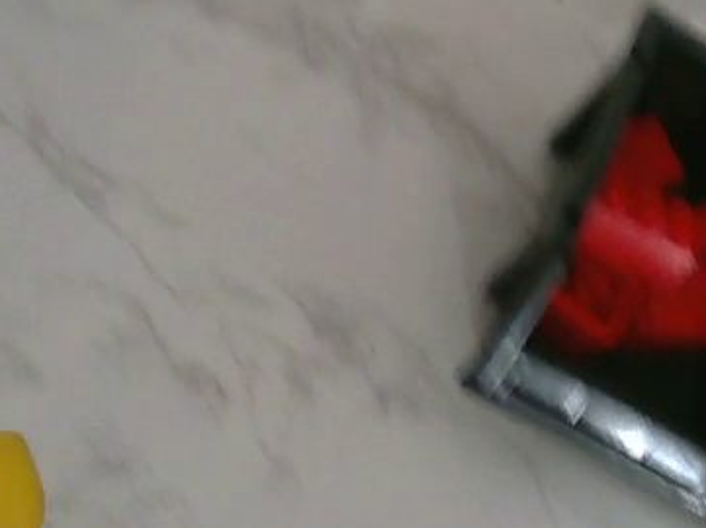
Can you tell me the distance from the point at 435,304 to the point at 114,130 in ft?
0.506

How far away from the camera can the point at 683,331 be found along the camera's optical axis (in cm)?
31.6

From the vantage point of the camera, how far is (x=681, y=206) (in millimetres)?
321

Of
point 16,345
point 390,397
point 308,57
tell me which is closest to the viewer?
point 16,345

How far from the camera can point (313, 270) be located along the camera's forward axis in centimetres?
32.5

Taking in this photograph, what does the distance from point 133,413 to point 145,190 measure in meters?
0.091

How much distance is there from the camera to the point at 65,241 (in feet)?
0.999

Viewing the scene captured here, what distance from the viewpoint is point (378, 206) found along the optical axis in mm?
344

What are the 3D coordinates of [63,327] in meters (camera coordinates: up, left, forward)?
(-0.023, 0.106, 0.292)

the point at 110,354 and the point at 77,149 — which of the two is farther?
the point at 77,149

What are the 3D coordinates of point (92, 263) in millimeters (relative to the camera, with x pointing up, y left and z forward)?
(1, 100, 304)

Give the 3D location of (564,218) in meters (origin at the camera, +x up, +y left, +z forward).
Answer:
(0.017, -0.077, 0.274)

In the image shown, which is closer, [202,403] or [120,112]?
[202,403]

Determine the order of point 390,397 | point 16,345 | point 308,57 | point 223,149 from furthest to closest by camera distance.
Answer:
point 308,57 > point 223,149 > point 390,397 > point 16,345

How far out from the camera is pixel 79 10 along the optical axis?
1.133 ft

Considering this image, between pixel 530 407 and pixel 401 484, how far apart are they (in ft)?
0.192

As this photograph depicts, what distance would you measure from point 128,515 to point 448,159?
0.673 feet

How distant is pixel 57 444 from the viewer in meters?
0.277

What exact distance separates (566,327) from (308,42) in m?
0.184

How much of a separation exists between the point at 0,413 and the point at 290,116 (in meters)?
0.169

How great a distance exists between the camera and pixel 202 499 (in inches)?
11.06

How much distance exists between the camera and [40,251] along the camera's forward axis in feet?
0.987

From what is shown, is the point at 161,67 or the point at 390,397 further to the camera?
the point at 161,67
